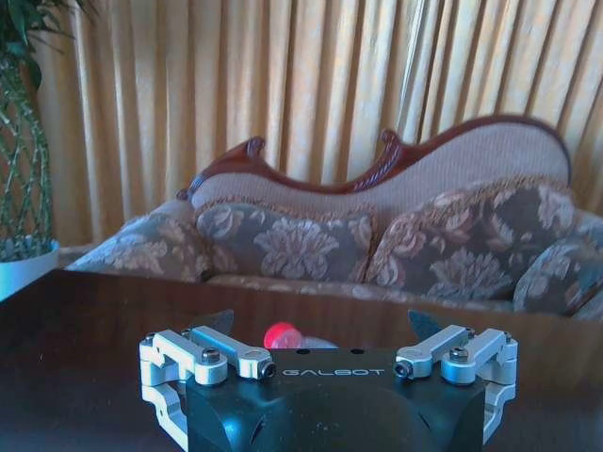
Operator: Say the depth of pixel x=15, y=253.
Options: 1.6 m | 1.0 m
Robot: 1.6 m
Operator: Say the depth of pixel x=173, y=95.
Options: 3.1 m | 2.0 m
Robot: 2.0 m
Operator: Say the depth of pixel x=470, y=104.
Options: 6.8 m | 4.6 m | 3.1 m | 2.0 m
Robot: 2.0 m
